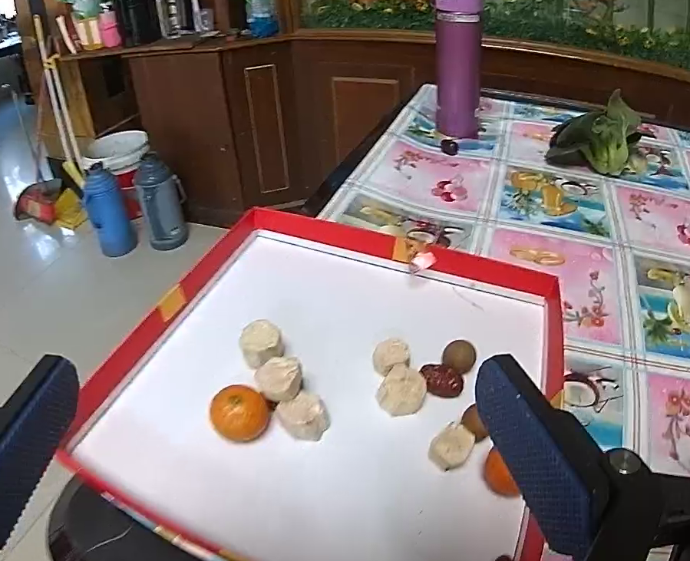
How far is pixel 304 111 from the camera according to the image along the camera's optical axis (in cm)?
156.4

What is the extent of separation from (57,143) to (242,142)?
103.2cm

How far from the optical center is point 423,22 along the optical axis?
129.1 cm

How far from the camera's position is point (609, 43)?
1.143 metres

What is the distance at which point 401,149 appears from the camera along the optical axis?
0.568m

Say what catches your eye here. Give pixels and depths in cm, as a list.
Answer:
- red-rimmed tray [158,311]: 29.9 cm
- pale banana slice [302,416]: 25.0 cm
- mandarin [240,412]: 24.5 cm

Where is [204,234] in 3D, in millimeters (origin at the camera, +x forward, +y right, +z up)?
(1763, -541, 175)

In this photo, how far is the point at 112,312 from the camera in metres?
1.420

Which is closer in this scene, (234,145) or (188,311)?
(188,311)

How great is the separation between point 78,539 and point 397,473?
0.181 metres

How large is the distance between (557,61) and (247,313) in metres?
1.270

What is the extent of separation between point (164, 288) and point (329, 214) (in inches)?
48.86

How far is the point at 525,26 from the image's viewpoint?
1227mm

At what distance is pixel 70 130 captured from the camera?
1.757 metres

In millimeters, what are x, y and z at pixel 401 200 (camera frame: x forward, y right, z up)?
(482, 59, 81)

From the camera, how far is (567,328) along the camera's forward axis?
1.111 ft

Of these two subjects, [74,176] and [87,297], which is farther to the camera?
[74,176]

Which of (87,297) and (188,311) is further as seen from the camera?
(87,297)
